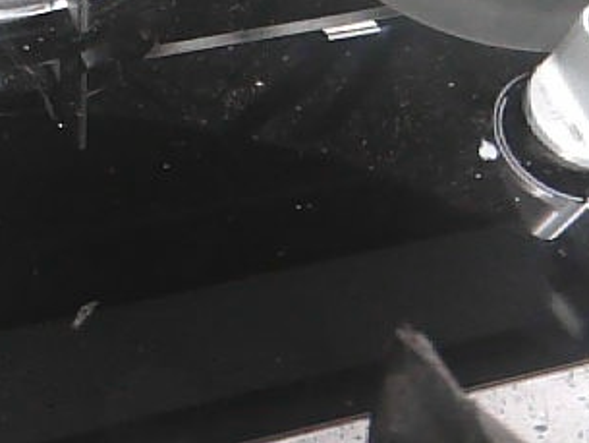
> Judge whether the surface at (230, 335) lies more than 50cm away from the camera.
nope
